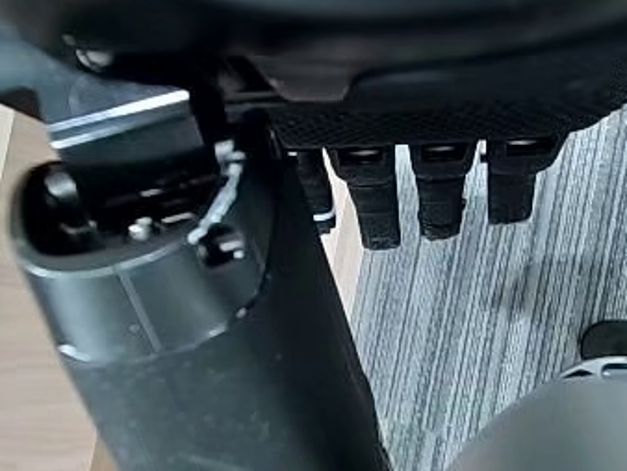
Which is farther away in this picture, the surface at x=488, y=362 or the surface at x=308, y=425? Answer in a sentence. Of the pair the surface at x=488, y=362 and the surface at x=308, y=425, the one farther out is the surface at x=488, y=362.
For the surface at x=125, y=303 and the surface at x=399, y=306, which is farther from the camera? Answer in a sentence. Seen from the camera, of the surface at x=125, y=303 and the surface at x=399, y=306 the further one is the surface at x=399, y=306.
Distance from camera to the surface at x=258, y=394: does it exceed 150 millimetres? No
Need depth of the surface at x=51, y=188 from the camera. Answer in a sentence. The range from the camera to the surface at x=51, y=188 is 75 millimetres.
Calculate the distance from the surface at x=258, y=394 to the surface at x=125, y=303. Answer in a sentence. The distance from the surface at x=258, y=394 to the surface at x=125, y=303 is 20 millimetres.
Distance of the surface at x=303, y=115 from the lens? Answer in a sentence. The distance from the camera to the surface at x=303, y=115 is 75 millimetres.
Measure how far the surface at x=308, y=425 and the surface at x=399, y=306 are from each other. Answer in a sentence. Between the surface at x=308, y=425 and the surface at x=399, y=306, the distance is 628 millimetres.
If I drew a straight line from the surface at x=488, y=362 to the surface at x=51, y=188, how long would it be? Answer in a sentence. A straight line from the surface at x=488, y=362 to the surface at x=51, y=188 would be 605 millimetres long.
